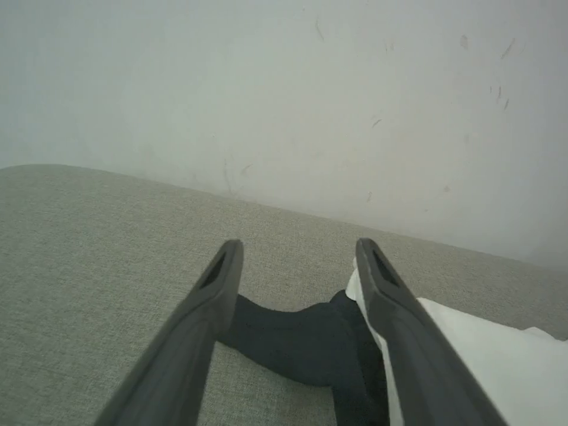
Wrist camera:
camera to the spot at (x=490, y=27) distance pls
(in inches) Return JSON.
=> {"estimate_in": 14.3}
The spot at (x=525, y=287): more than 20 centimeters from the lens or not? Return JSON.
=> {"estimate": true}
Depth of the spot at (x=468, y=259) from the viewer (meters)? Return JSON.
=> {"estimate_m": 0.373}
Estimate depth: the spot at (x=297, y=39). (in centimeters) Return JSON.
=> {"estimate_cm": 41.9}
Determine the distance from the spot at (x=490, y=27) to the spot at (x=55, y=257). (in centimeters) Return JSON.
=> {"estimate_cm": 56.5}
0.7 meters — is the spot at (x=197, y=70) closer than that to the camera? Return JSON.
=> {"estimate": true}
